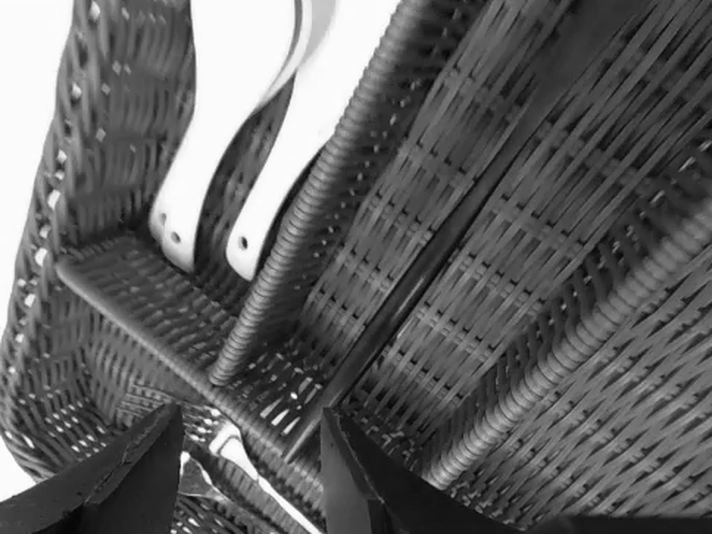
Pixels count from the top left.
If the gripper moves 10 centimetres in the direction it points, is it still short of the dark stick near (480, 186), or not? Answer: no
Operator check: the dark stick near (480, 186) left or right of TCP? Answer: right
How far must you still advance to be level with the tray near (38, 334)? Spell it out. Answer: ten centimetres
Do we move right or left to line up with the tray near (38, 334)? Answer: left
